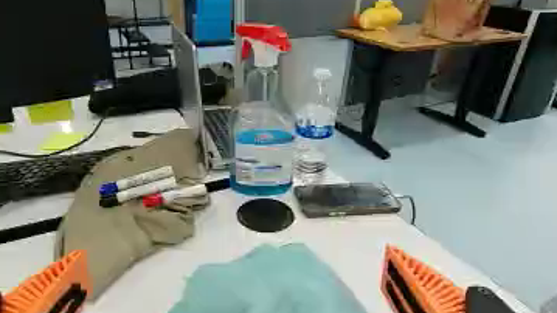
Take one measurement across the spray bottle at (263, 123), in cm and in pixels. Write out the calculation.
Real size ≈ 26.4 cm
Edge pixels: (261, 194), (267, 26)
Size in pixels = √((267 - 261)² + (194 - 26)²) = 168 px
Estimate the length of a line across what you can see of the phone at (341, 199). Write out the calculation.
Real size ≈ 16.0 cm
Edge pixels: (299, 202), (395, 196)
Size in pixels = √((395 - 299)² + (202 - 196)²) = 96 px
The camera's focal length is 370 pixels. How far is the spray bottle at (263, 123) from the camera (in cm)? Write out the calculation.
Depth = focal length · real size / size in pixels = 370 · 26.4 / 168 = 58.1 cm
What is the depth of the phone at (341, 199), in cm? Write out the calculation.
Depth = focal length · real size / size in pixels = 370 · 16.0 / 96 = 61.7 cm
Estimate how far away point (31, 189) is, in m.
0.61
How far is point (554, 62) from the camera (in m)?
2.91
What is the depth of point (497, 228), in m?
1.83
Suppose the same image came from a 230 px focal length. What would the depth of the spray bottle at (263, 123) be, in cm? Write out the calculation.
Depth = focal length · real size / size in pixels = 230 · 26.4 / 168 = 36.1 cm
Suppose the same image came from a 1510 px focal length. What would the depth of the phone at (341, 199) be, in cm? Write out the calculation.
Depth = focal length · real size / size in pixels = 1510 · 16.0 / 96 = 251.7 cm
